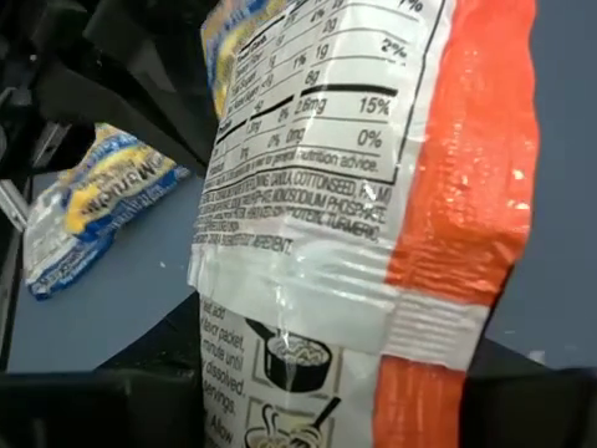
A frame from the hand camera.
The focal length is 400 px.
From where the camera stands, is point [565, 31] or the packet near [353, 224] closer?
The packet near [353, 224]
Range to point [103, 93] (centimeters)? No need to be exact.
17 cm
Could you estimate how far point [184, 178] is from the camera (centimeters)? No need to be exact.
34 cm
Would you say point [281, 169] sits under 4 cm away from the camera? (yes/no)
No
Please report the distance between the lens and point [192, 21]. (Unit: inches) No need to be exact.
7 in
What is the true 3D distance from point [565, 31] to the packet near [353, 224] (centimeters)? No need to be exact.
23 cm
